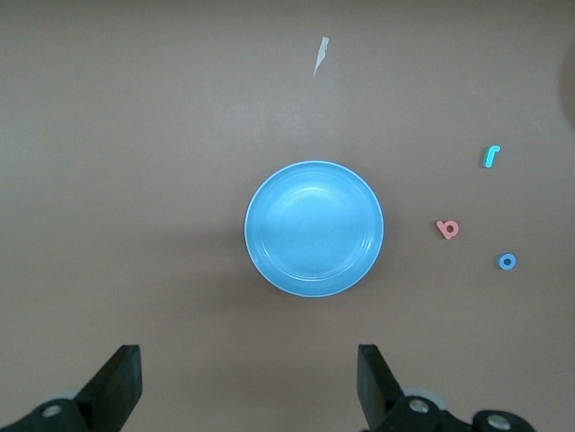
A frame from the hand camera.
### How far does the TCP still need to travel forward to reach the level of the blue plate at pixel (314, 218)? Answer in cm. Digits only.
38.2

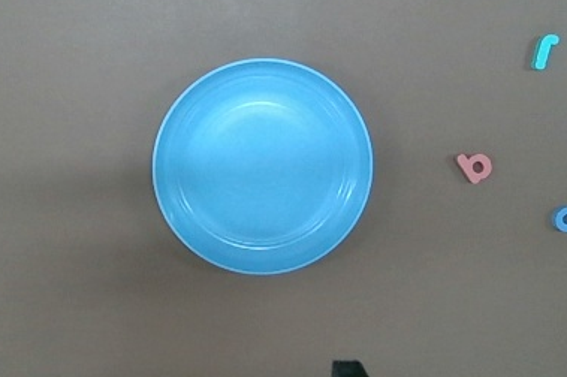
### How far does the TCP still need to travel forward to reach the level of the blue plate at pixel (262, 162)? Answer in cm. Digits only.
38.0

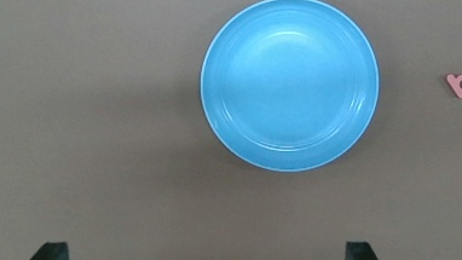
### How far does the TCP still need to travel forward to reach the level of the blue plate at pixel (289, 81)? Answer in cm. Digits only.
37.9

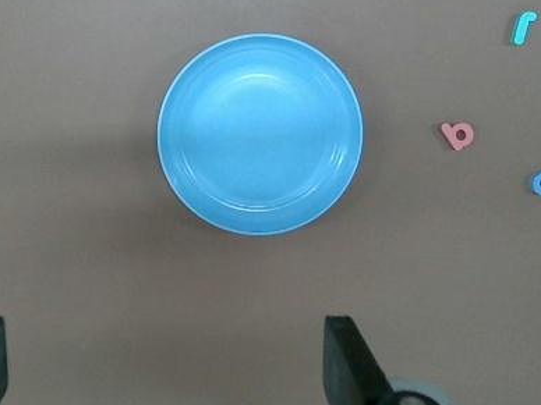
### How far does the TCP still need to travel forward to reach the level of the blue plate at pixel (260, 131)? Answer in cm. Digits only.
37.9

